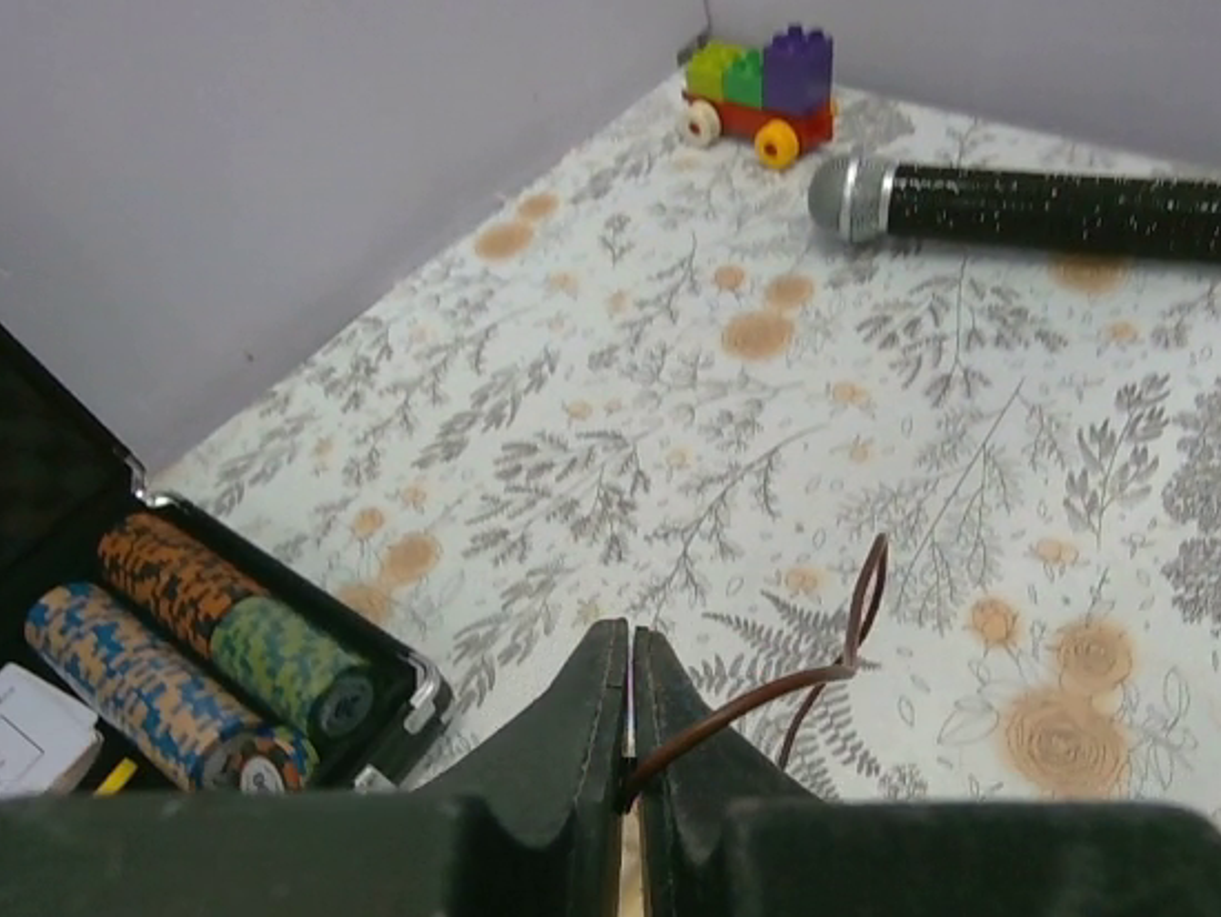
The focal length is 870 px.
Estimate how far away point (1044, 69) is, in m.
0.56
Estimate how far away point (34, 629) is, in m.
0.39
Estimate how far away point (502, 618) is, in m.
0.40
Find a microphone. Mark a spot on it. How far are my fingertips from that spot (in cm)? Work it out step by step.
Where the fingertips would meet: pixel (631, 646), depth ≈ 14.9 cm
Microphone: pixel (866, 198), depth ≈ 47.9 cm
Ahead = object depth − fingertip depth = 47.9 − 14.9 = 33.0 cm
Right of the fingertips ≈ 12.7 cm
Down from the fingertips ≈ -20.7 cm
Straight-line distance = √(ahead² + right² + down²) = √(33.0² + 12.7² + (-20.7)²) = 41.0 cm
